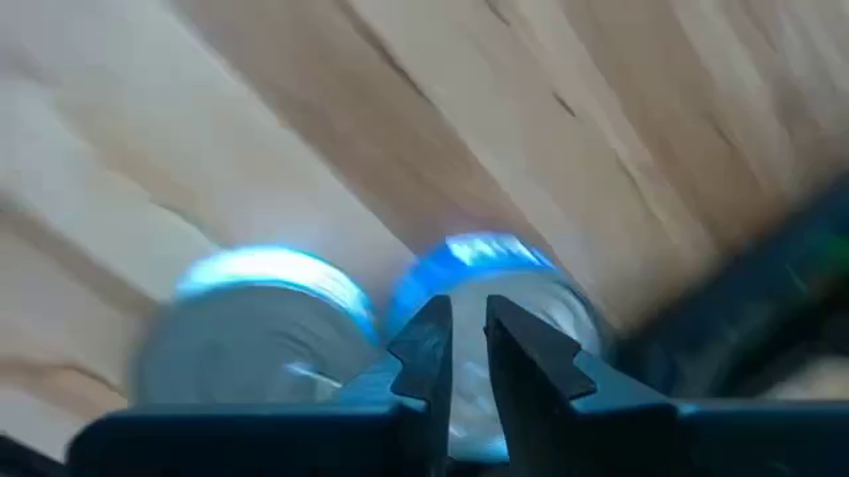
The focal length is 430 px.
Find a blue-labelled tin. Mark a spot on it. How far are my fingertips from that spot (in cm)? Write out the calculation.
Where the fingertips would meet: pixel (475, 313), depth: about 10.9 cm
Blue-labelled tin: pixel (263, 337), depth: about 14.7 cm
Forward = object depth - fingertip depth = 14.7 - 10.9 = 3.8 cm
Right of the fingertips: about -6.9 cm
Down from the fingertips: about 1.5 cm
Straight-line distance = sqrt(forward^2 + right^2 + down^2) = sqrt(3.8^2 + (-6.9)^2 + 1.5^2) = 8.0 cm
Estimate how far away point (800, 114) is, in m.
0.18
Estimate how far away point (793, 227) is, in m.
0.19
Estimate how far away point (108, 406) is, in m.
0.19
